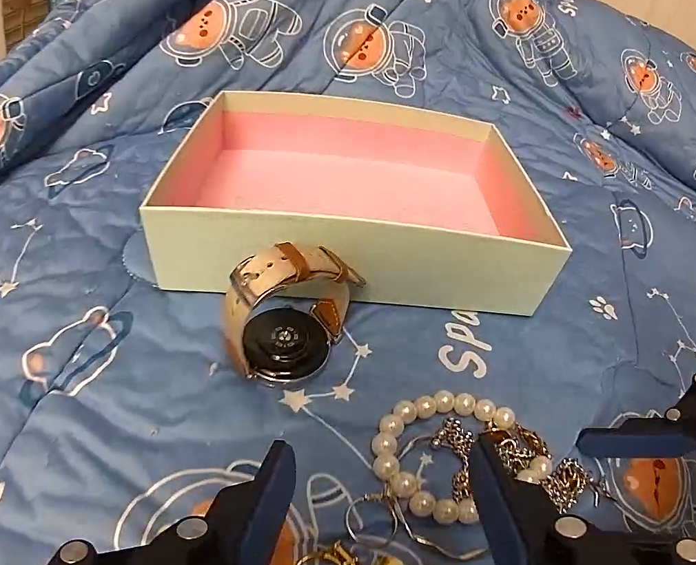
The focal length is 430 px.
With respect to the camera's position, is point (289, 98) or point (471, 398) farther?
point (289, 98)

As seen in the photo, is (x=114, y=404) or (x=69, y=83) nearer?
(x=114, y=404)

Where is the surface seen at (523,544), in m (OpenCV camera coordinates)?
(0.034, 0.051, 0.066)

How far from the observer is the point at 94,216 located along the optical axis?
228mm

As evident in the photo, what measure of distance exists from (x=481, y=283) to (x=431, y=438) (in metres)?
0.081

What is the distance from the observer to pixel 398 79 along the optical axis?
36.6 centimetres

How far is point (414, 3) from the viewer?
345mm

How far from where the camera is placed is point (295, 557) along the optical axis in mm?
117

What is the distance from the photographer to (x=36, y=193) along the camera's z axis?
23.3 cm

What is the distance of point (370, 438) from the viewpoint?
0.512 ft

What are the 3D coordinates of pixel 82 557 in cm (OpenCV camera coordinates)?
(-5.6, 5.3, 6.0)

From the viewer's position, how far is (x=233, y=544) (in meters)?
0.071

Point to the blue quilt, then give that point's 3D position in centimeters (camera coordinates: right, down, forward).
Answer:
(41,261), at (-17.2, -1.8, 19.2)

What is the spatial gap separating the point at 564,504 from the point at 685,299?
23.6cm

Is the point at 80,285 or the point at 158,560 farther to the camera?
the point at 80,285

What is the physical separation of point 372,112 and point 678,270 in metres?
0.285

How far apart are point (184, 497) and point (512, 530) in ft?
0.358

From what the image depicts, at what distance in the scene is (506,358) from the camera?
194mm
